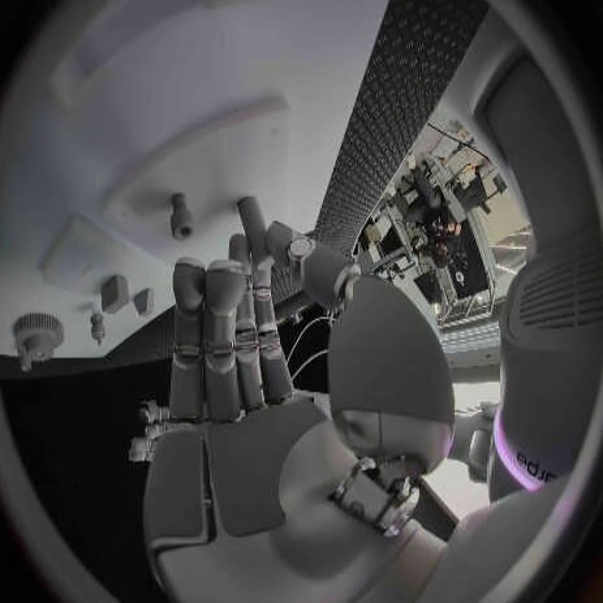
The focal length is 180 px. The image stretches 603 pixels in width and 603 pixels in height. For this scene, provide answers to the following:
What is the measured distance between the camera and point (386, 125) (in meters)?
0.117

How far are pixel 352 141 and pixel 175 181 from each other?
0.453 feet

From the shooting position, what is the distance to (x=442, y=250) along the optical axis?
71.69 inches

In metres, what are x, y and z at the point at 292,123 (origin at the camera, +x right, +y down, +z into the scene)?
(-0.005, -0.085, 0.083)

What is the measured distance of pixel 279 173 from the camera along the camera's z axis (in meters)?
0.114

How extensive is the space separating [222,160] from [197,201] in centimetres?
2.7

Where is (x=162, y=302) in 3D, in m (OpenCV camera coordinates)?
(-0.168, 0.002, 0.169)

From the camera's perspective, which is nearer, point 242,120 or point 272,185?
point 242,120

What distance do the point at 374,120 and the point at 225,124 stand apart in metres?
0.120

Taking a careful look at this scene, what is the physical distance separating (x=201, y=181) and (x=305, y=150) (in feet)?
0.241

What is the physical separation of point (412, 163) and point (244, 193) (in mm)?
2261

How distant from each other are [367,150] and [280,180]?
0.314 ft

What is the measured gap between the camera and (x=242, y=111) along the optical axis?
63 millimetres

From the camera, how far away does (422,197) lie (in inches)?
68.80

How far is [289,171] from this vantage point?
118 millimetres

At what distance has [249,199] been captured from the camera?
4.43 inches

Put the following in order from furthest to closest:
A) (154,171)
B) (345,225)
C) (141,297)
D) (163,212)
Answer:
(345,225) → (141,297) → (163,212) → (154,171)

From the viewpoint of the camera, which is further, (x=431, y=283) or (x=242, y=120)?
(x=431, y=283)

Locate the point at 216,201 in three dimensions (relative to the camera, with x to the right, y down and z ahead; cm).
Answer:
(-5.7, -5.4, 10.1)

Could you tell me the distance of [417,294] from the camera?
2.831 m

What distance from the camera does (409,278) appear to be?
9.474ft

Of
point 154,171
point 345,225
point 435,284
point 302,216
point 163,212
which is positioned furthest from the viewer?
point 435,284

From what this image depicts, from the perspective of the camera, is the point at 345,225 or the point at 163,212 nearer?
the point at 163,212
